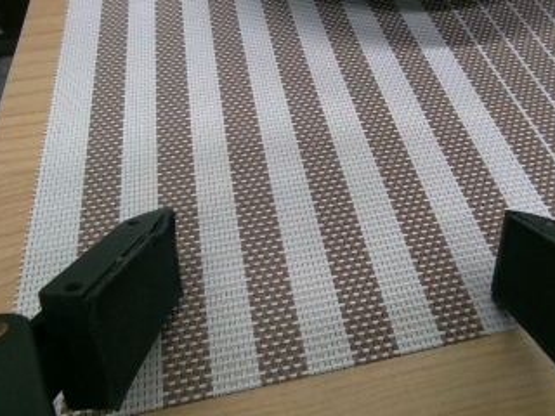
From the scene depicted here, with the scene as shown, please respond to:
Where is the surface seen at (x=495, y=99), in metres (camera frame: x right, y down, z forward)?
(0.078, -0.039, 0.128)

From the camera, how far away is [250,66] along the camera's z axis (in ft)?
0.469

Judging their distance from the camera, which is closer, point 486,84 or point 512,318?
point 512,318

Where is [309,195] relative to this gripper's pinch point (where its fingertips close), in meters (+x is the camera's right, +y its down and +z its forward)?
(-0.008, -0.011, 0.001)

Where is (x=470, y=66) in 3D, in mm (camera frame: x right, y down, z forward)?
(74, -54, 138)

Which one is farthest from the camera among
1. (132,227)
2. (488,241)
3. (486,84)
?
(486,84)

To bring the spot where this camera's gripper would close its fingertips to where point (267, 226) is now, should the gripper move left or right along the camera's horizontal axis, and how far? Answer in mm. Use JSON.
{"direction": "left", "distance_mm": 20}

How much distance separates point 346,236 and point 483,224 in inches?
1.58

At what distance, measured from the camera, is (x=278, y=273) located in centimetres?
10.1

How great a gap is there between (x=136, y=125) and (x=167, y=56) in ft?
0.117

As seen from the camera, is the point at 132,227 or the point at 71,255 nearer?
the point at 132,227

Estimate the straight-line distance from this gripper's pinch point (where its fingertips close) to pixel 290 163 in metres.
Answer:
0.026

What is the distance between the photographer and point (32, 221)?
115 mm

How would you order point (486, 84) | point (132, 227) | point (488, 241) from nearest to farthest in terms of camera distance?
point (132, 227) < point (488, 241) < point (486, 84)

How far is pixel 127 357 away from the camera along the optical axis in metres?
0.069

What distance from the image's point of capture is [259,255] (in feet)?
0.342

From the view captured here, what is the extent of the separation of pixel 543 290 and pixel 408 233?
39mm

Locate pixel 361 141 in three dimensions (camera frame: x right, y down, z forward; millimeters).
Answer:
(28, -22, 122)

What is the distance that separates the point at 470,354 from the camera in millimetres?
88

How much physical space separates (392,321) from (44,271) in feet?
0.308

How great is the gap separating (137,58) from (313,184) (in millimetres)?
89

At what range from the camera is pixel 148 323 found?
76 millimetres

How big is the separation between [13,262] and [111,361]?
64 millimetres

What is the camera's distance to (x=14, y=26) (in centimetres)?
116.9

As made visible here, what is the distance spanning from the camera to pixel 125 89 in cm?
14.0

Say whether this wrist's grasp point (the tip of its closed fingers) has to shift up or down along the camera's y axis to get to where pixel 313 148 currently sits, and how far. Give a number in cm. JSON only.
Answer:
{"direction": "up", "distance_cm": 2.7}

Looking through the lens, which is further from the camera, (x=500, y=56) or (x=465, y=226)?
(x=500, y=56)
